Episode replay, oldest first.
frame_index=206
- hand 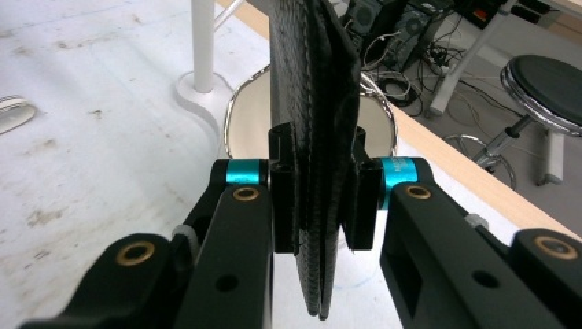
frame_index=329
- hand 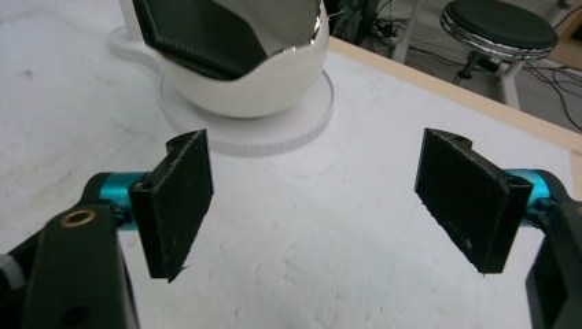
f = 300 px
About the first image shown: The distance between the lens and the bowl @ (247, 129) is 235 millimetres.
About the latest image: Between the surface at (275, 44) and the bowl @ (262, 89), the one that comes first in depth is the bowl @ (262, 89).
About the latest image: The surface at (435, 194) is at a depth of 102 millimetres.
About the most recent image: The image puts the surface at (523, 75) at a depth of 1779 millimetres.
